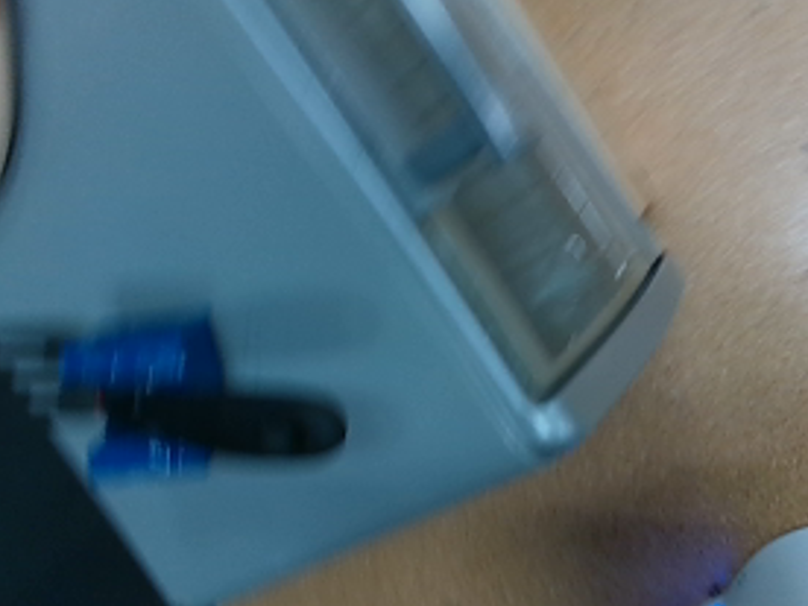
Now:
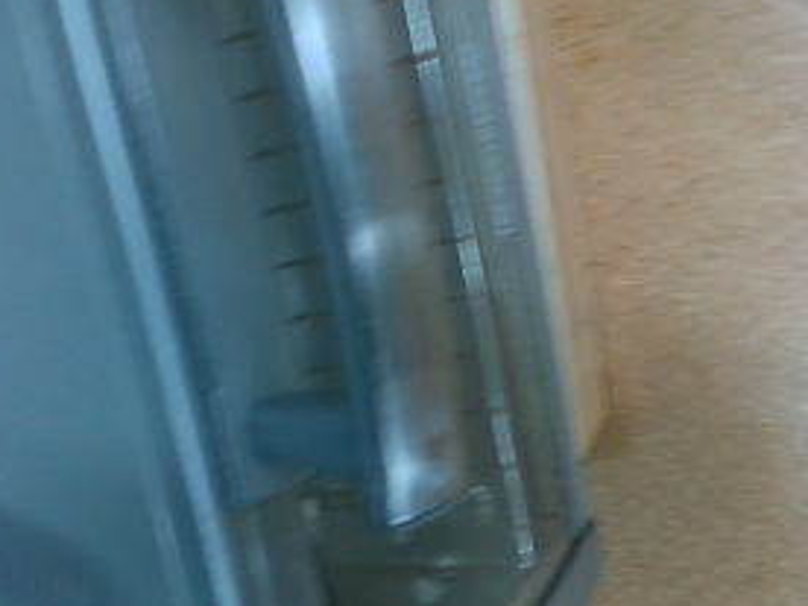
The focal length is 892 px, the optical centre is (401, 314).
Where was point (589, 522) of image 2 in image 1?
[661, 253]
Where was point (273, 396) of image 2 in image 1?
[415, 146]
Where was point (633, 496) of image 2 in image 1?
[698, 251]
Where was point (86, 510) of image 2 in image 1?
[336, 262]
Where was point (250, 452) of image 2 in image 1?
[415, 181]
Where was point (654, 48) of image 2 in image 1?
out of view
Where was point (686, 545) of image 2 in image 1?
[752, 270]
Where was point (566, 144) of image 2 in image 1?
[540, 15]
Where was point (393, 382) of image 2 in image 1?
[478, 70]
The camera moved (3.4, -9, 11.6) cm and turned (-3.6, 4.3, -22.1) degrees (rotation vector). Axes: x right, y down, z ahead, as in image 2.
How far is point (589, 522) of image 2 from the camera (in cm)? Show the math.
In image 1: (661, 253)
Lens distortion: small
Without the rotation = (661, 253) rotated by (3.6, -4.3, 22.1) degrees = (606, 288)
Parallax in y = 288 - 522 = -234 px
Pixels from centre = 288 - 314 = -26 px
Depth = (focal length * move down - pixels from centre * move ahead) / parallax = (892 * (-9) - (-26) * 11.6) / (-234) = (-8028 - (-301.6)) / (-234) = -7726.4 / (-234) = 33.0 cm
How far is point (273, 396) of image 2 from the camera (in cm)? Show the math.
In image 1: (415, 146)
Lens distortion: small
Without the rotation = (415, 146) rotated by (3.6, -4.3, 22.1) degrees = (423, 94)
Parallax in y = 94 - 396 = -302 px
Pixels from centre = 94 - 314 = -220 px
Depth = (focal length * move down - pixels from centre * move ahead) / parallax = (892 * (-9) - (-220) * 11.6) / (-302) = (-8028 - (-2552)) / (-302) = -5476 / (-302) = 18.1 cm
